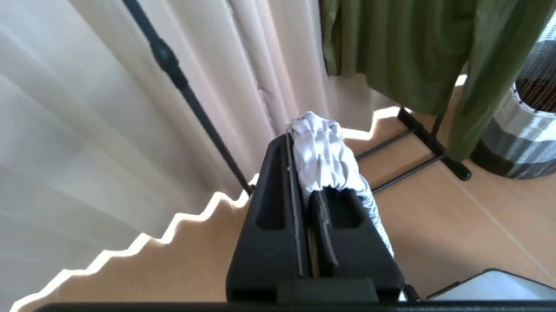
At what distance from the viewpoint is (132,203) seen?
1.045m

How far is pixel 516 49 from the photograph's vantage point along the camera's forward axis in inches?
21.50

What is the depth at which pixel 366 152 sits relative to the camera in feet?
4.204

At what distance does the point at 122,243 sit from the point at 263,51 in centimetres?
98.8

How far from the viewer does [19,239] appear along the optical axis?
929 millimetres

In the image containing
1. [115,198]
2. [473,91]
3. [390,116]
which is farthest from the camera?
[390,116]

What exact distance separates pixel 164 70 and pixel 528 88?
1342mm

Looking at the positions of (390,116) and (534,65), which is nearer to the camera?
(534,65)

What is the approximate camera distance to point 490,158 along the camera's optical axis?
3.376 feet

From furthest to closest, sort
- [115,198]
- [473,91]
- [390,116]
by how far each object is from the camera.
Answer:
[390,116] → [115,198] → [473,91]

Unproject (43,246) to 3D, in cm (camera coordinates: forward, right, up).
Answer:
(100.7, -81.7, -31.8)

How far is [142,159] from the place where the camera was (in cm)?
91.8

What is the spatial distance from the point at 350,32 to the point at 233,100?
1.322 ft

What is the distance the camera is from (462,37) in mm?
621

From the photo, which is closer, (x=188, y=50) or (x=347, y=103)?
(x=188, y=50)

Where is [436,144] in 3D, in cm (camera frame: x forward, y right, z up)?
(119.2, 68.9, 5.7)

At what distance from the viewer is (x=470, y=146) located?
0.775 meters

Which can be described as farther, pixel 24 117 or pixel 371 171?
pixel 371 171

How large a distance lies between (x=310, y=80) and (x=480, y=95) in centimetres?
47.1

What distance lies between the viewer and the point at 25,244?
95.8cm

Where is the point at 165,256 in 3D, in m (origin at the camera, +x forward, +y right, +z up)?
(1.226, -0.467, -0.431)

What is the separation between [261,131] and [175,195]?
430 millimetres

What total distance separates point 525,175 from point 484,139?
0.741ft
